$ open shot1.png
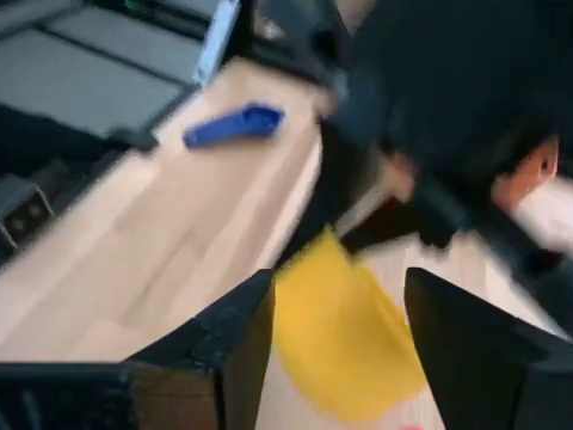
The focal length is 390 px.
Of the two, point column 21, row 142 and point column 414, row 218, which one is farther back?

Point column 21, row 142

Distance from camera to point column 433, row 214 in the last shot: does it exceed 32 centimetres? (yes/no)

No

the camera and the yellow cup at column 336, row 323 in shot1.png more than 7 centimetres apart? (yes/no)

Yes

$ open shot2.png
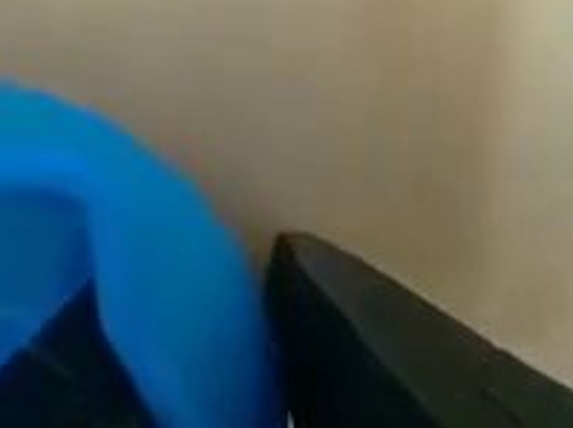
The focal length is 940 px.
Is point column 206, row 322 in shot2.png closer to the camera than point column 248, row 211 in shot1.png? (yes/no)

Yes

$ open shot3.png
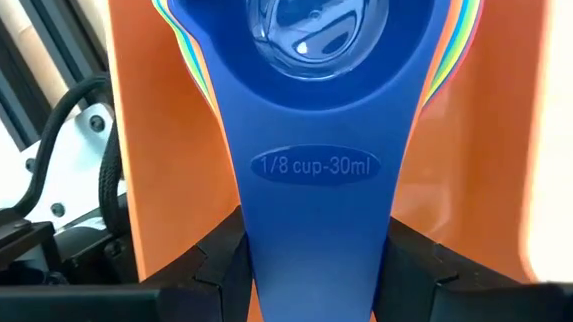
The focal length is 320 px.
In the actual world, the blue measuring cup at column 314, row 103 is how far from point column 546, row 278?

Approx. 18.1 centimetres

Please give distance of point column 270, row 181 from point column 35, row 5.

Approx. 20.5 centimetres

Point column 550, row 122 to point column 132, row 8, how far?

Approx. 18.7 centimetres

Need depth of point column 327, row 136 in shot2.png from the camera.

Approx. 10.5 centimetres

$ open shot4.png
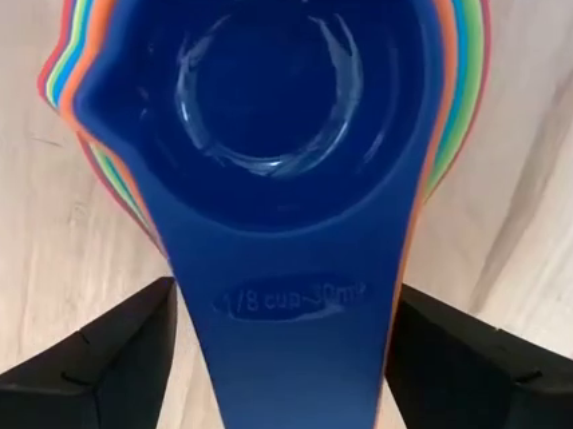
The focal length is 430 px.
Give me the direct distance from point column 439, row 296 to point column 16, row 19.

Approx. 16.7 centimetres

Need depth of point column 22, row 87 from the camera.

Approx. 12.8 centimetres

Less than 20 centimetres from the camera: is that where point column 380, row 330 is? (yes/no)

Yes

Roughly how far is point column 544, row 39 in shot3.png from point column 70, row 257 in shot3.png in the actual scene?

Approx. 18.5 centimetres

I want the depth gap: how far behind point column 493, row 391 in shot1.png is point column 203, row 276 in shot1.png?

Approx. 28.5 centimetres

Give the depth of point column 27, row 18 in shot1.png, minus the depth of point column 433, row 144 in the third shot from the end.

211.1 centimetres

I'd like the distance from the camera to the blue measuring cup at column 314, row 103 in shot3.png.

Approx. 6.2 centimetres

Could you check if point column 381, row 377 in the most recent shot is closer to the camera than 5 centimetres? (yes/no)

No

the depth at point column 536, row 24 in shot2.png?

Approx. 10.0 centimetres

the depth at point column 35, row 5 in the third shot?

Approx. 18.3 centimetres

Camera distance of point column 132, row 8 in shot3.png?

Approx. 11.1 centimetres

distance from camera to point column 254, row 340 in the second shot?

Approx. 9.9 centimetres

